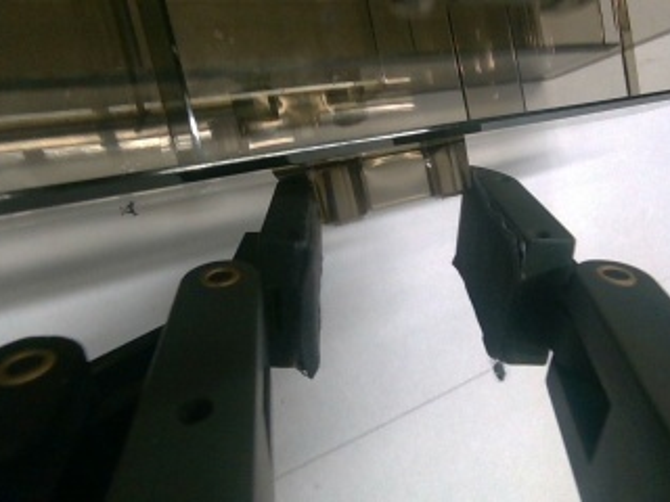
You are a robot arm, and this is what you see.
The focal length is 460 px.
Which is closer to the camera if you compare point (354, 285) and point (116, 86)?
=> point (116, 86)
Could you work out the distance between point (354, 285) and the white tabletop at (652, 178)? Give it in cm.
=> ~17 cm
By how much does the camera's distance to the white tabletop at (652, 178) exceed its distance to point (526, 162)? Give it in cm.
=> ~4 cm
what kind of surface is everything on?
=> a plain white surface with a few dark marks
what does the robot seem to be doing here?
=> gripping the handle of a clear, smoky plastic container
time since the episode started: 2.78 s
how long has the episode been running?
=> 2.78 s
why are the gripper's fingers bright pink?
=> they aren't pink, the gripper's fingers are black.
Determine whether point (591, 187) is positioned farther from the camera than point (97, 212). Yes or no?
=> yes
